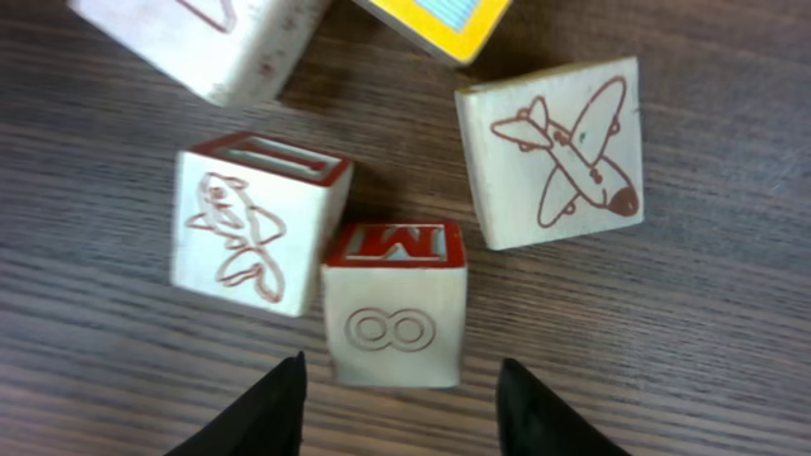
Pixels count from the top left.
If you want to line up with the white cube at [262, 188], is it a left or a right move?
left
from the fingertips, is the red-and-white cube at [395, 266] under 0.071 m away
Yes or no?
yes
